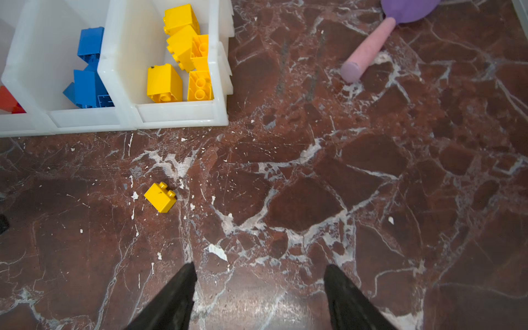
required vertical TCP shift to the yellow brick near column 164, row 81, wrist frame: up by 7.0 cm
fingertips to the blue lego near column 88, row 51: left by 21.7 cm, up by 10.4 cm, forward by 22.1 cm
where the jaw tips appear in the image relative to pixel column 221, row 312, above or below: above
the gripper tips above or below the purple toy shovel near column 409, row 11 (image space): below
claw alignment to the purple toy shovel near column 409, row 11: right by 20.6 cm, up by 14.7 cm
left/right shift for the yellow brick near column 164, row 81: left by 11.7 cm
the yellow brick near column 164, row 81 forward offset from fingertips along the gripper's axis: 19.8 cm
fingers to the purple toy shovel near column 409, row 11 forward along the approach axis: 24.3 cm
